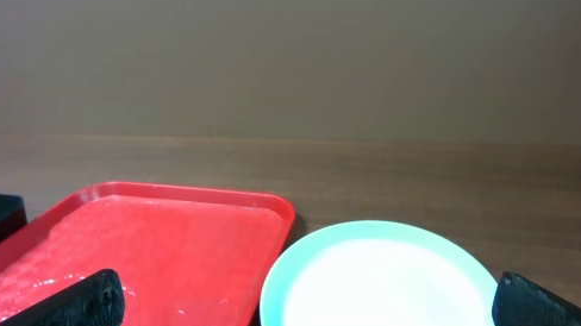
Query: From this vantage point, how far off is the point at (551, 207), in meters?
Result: I'd say 0.423 m.
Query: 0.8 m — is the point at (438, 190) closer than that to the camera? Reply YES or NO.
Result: YES
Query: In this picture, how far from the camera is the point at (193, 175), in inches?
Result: Roughly 22.0 in.
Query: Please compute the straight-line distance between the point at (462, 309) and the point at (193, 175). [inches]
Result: ~15.3 in
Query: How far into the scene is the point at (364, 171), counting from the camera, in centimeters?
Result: Roughly 52.9 cm from the viewpoint.
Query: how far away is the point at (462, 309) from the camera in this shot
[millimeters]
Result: Roughly 301 mm.
